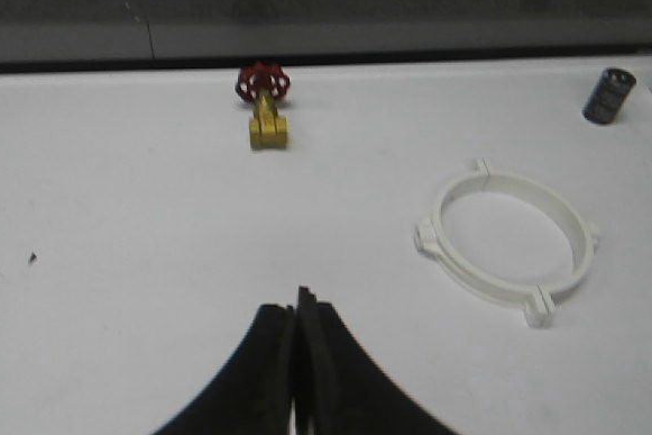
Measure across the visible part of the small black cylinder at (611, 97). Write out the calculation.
Real size ≈ 2.8 cm
Endpoints: (595, 88), (621, 103)
Apparent size = √((621 - 595)² + (103 - 88)²) = 30 px
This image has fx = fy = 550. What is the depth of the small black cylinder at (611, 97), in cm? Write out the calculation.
Depth = focal length × real size / apparent size = 550 × 2.8 / 30 = 51.3 cm
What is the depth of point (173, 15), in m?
0.53
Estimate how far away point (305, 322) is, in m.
0.11
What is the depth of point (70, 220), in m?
0.44
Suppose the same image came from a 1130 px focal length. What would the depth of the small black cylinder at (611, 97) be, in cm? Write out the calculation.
Depth = focal length × real size / apparent size = 1130 × 2.8 / 30 = 105.5 cm
